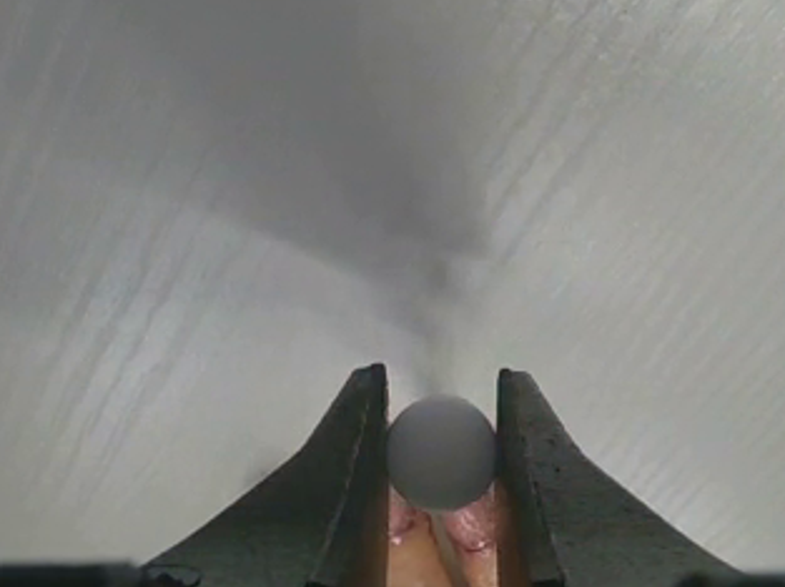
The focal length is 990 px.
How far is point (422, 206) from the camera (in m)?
0.153
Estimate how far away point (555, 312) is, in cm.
16.8
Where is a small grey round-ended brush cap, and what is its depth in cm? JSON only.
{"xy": [442, 437], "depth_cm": 12.5}
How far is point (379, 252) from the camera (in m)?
0.157
